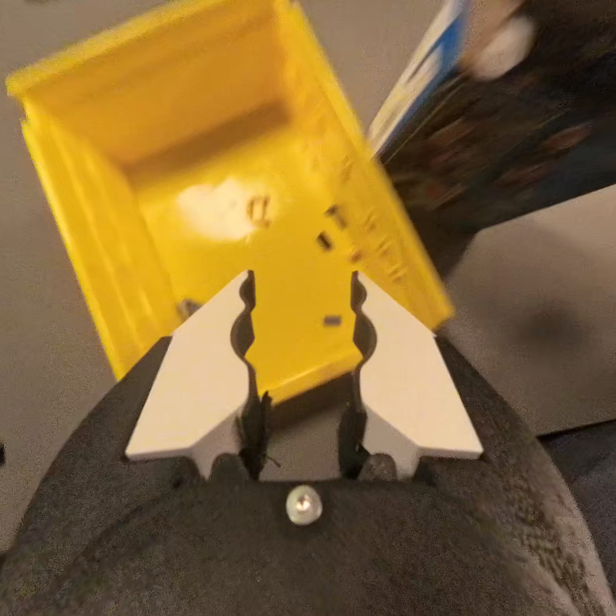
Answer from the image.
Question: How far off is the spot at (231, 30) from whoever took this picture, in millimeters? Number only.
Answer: 233

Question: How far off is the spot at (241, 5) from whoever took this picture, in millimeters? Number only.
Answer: 220

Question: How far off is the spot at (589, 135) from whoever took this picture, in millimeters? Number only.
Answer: 149

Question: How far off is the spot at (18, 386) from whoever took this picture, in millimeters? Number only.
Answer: 294

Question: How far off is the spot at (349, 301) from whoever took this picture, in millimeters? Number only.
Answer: 288

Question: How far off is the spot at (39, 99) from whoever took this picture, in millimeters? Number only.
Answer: 220

